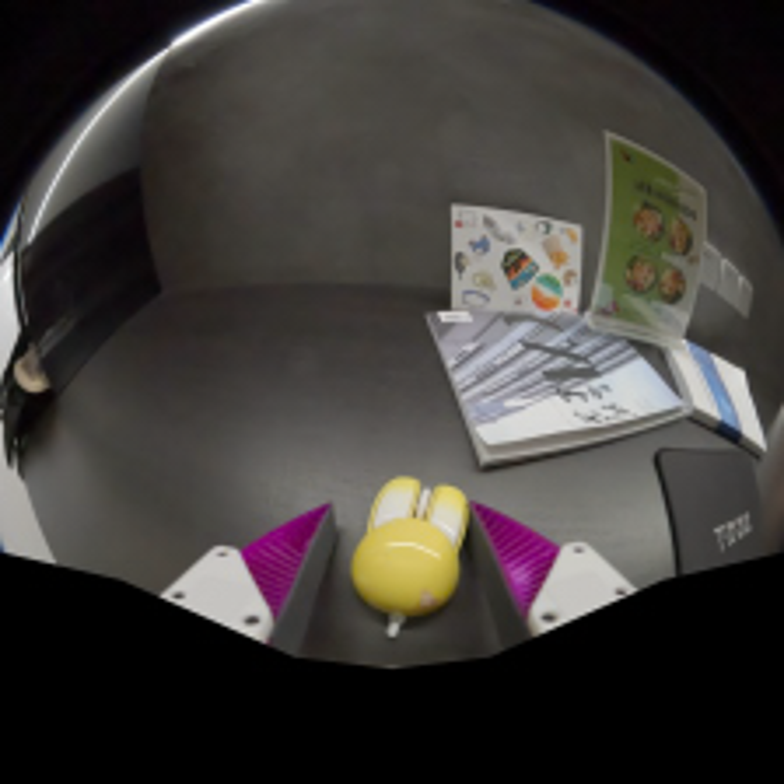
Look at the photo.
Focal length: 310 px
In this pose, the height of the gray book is 0.027 m.
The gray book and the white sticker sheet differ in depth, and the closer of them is the gray book.
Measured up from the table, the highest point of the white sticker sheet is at 0.140 m.
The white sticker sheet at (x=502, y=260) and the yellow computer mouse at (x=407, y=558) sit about 0.394 m from each other.
